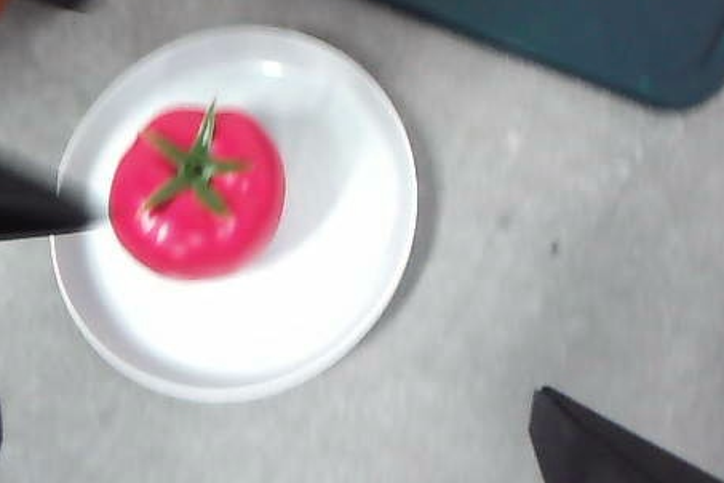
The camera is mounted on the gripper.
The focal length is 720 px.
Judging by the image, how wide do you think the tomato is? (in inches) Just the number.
3.1
